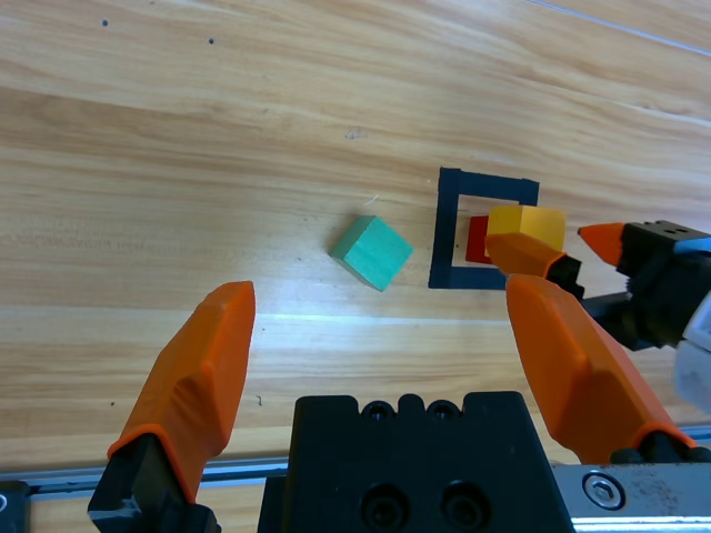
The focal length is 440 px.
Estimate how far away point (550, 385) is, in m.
0.109
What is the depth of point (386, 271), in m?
0.320
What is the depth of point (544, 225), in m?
0.318
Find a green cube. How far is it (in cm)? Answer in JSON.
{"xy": [371, 250], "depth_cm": 31.5}
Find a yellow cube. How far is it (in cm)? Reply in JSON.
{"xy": [541, 222], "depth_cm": 31.8}
